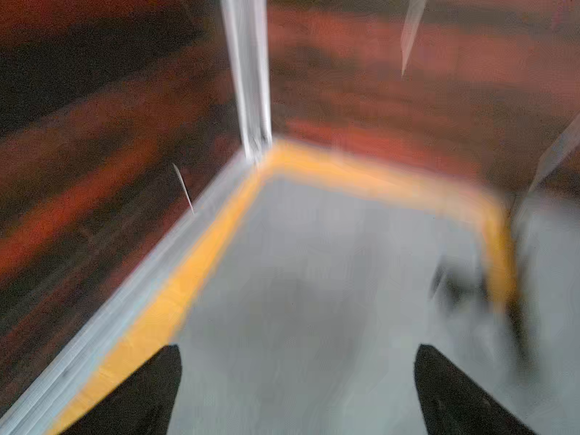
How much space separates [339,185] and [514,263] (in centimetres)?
22.5

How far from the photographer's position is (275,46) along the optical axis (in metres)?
0.37

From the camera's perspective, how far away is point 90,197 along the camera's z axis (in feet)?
0.84

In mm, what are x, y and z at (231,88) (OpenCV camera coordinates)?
(-95, -195, 390)

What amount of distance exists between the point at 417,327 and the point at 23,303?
371 millimetres

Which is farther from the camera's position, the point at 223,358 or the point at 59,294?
the point at 59,294

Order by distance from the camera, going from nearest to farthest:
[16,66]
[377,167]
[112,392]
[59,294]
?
[112,392], [16,66], [59,294], [377,167]

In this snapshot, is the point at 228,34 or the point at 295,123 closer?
the point at 228,34

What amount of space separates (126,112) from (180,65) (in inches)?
3.62

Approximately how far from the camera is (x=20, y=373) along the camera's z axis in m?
0.23

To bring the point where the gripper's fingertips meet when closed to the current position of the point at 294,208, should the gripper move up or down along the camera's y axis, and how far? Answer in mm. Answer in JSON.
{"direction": "up", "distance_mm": 62}

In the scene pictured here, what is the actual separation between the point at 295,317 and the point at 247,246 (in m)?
0.10

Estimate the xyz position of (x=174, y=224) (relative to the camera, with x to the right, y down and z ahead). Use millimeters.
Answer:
(-165, 9, 346)

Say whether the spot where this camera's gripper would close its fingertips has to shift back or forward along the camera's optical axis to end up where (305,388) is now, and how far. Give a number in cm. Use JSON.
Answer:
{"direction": "forward", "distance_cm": 9.6}

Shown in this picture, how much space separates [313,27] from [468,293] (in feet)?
1.18

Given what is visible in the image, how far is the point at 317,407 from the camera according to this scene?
0.18 m

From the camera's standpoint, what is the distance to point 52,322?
250 millimetres

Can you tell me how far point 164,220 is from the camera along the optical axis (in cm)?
33.8

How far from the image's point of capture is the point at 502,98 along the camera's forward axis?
30.4cm

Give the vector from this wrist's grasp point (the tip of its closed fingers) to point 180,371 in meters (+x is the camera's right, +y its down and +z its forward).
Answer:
(-0.044, 0.009, 0.004)

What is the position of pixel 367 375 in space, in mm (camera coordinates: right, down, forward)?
(62, 119, 197)

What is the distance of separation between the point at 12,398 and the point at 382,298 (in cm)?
35.9

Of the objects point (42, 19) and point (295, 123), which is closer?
point (42, 19)

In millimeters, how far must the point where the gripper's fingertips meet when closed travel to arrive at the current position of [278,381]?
122

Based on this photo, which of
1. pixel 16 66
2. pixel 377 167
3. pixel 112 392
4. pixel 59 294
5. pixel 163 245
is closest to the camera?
pixel 112 392

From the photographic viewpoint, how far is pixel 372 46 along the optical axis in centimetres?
31.8

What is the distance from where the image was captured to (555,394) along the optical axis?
19.6 cm
